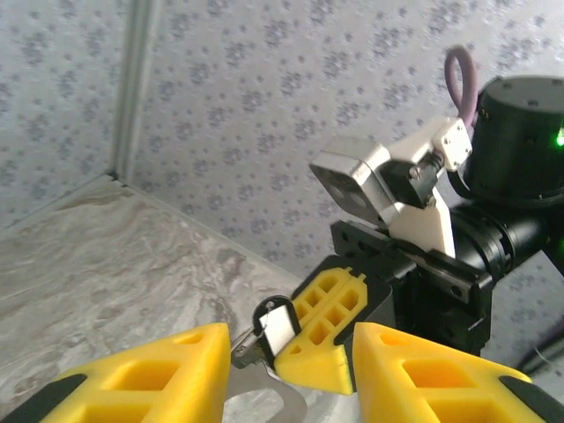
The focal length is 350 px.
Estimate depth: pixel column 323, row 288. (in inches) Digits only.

7.8

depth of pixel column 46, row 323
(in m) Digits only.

0.501

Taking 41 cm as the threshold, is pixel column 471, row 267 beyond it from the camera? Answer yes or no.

No

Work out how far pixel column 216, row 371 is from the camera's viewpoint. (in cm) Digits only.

8.0

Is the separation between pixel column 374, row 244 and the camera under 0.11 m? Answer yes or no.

No

